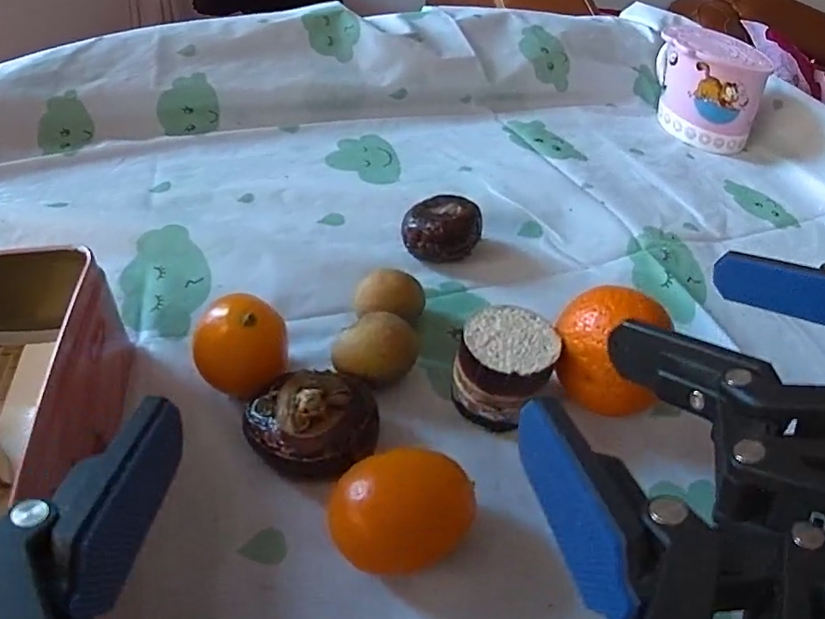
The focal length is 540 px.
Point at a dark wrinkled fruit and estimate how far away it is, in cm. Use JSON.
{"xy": [444, 223], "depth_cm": 23.1}
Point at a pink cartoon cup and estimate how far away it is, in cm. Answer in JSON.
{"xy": [711, 73], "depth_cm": 31.9}
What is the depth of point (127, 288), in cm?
22.5
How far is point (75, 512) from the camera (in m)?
0.07
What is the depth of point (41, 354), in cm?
19.0
